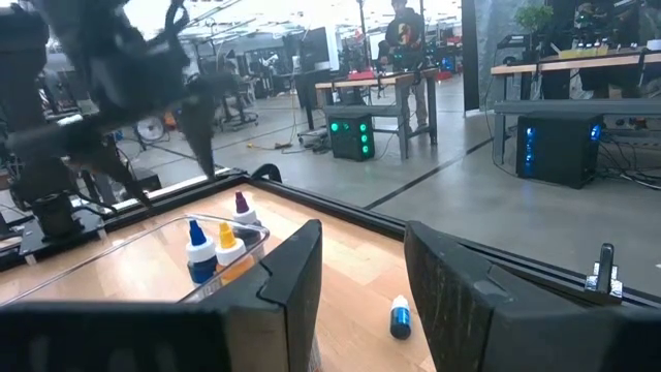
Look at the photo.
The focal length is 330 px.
Query: Keeping the blue bottle at x=200, y=248 still, would the gripper need to go left to be in line with it? Yes or no?
Result: Yes.
Query: To get the small bottle at x=230, y=251 to the horizontal middle of the wrist-camera image, which way does it need to be moved sideways?
Result: right
Query: Would the fingertips stop short of the blue bottle at x=200, y=248 with the gripper advancing 13 inches? Yes or no?
Result: No.
